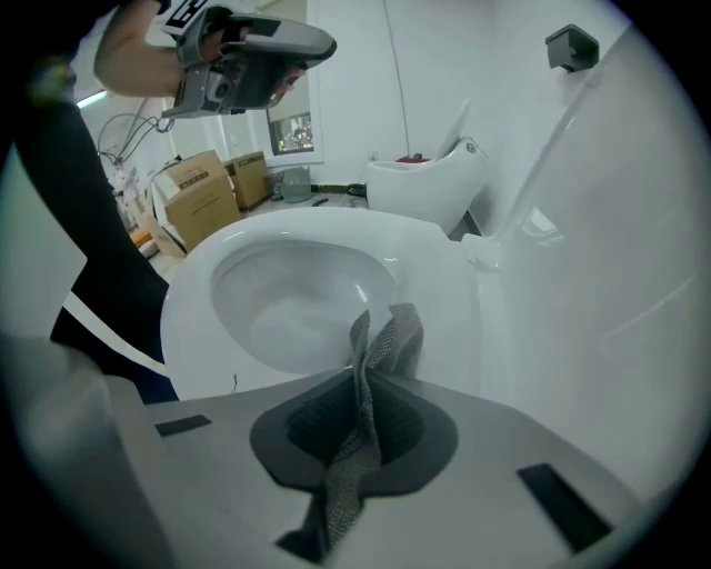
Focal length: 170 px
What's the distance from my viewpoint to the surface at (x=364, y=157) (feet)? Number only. 4.7
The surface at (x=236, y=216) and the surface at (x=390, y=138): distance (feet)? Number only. 5.3
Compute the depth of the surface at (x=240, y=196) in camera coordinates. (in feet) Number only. 4.7
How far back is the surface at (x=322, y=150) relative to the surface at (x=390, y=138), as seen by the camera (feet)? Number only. 0.8
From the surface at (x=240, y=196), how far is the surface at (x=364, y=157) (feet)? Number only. 4.4
